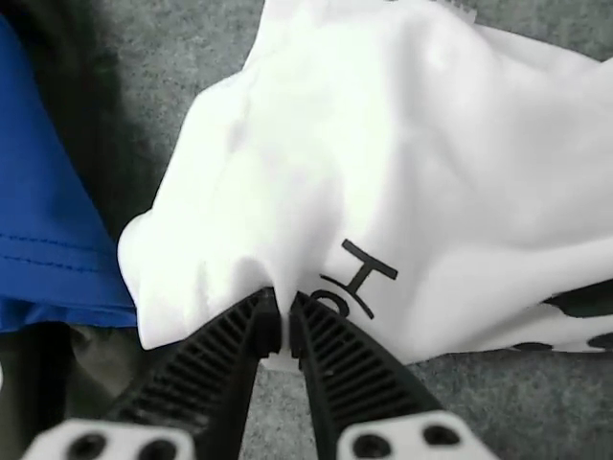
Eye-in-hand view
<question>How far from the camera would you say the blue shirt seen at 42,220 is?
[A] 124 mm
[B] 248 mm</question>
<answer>A</answer>
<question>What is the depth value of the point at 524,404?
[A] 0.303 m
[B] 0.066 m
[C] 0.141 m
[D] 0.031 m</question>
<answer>C</answer>
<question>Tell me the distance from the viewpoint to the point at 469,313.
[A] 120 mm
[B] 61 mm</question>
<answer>A</answer>
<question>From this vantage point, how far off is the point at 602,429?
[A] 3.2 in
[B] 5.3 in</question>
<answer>B</answer>
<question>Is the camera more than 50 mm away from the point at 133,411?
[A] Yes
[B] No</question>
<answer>A</answer>
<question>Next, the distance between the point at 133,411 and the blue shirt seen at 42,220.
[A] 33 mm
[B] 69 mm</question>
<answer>B</answer>
